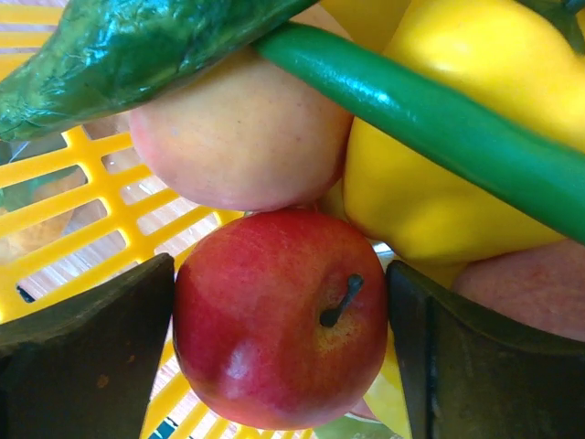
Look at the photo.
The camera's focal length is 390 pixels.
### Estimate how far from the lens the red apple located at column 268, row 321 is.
108 mm

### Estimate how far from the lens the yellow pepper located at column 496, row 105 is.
77 mm

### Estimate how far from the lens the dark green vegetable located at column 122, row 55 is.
75 mm

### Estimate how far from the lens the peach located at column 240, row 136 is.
99 mm

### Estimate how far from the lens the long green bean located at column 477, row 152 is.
72 mm

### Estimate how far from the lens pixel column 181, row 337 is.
119 mm

